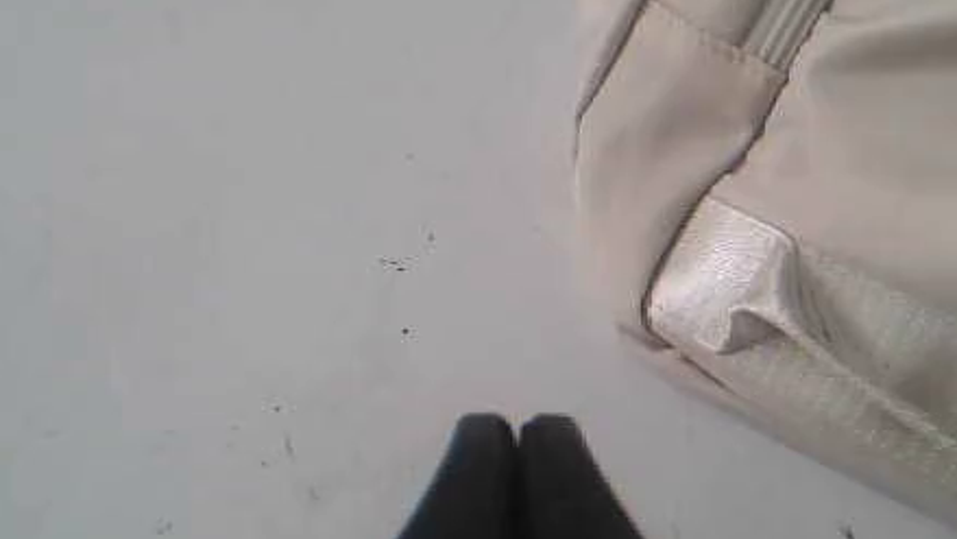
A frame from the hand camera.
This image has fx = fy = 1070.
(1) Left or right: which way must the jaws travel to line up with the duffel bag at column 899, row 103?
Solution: right
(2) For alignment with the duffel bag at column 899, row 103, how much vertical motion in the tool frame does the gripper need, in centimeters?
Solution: up 0.4 cm
